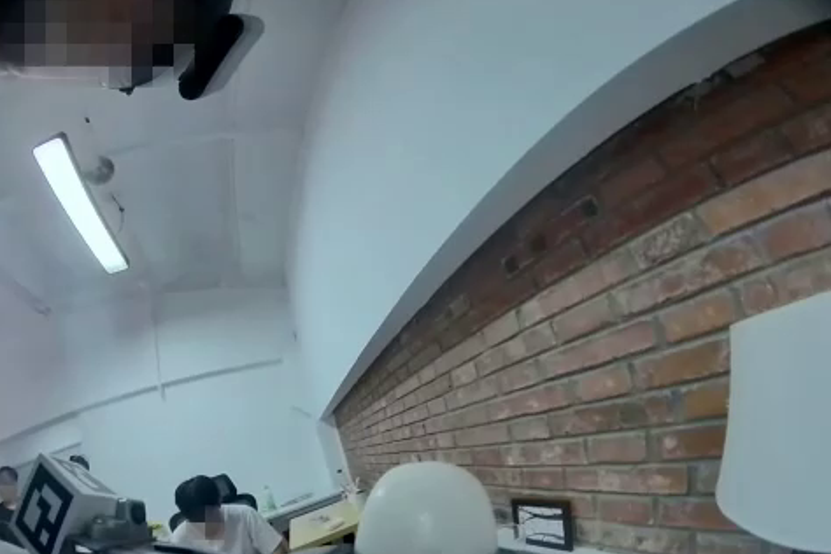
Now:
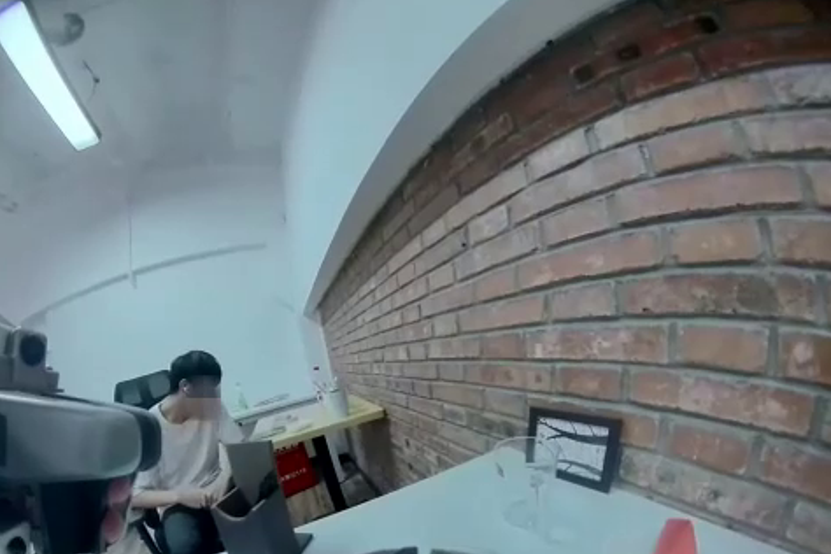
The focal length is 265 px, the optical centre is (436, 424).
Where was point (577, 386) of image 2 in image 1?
[538, 482]
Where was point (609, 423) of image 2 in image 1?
[561, 504]
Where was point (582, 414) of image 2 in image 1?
[544, 500]
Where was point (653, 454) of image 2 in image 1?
[593, 521]
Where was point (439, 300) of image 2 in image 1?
[437, 423]
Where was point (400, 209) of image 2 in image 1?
[399, 351]
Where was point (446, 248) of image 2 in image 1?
[437, 386]
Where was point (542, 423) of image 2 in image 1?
[521, 509]
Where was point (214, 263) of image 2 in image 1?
[237, 379]
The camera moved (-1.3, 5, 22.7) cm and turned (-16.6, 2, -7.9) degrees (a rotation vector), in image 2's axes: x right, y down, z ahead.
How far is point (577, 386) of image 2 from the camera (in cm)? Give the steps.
Same point in image 1: (538, 482)
Lens distortion: too large to triangulate
Depth by eye ≈ 38.4 cm
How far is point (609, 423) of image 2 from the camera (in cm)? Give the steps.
Same point in image 1: (561, 504)
Lens distortion: too large to triangulate
Depth by eye ≈ 34.1 cm
